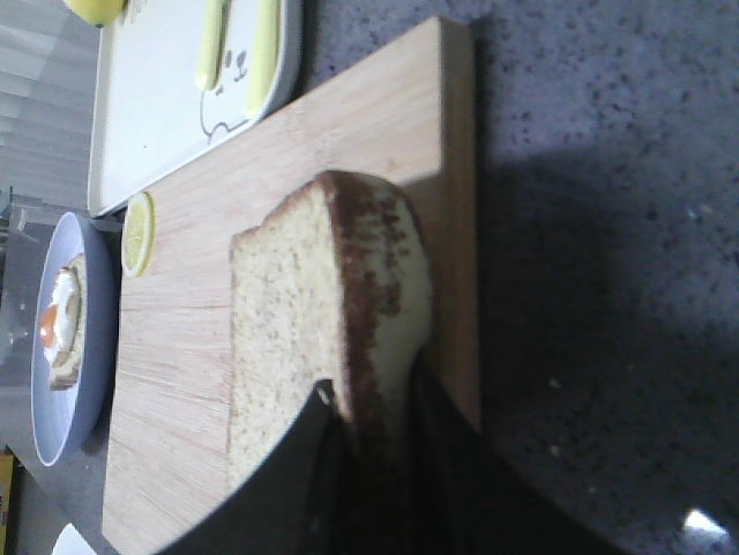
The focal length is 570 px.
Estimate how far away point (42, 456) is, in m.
0.529
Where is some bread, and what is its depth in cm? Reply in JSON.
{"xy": [331, 282], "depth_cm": 10.9}
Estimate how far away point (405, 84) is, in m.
0.187
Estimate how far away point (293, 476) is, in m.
0.078
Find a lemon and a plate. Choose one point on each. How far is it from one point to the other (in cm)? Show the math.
Lemon: at (136, 242), depth: about 39.0 cm
Plate: at (73, 419), depth: about 45.3 cm
Offset in the image plane: about 15.6 cm
Depth offset = 45.3 - 39.0 = 6.3 cm
Total distance = sqrt(offset in the image plane^2 + depth offset^2) = sqrt(15.6^2 + 6.3^2) = 16.8 cm
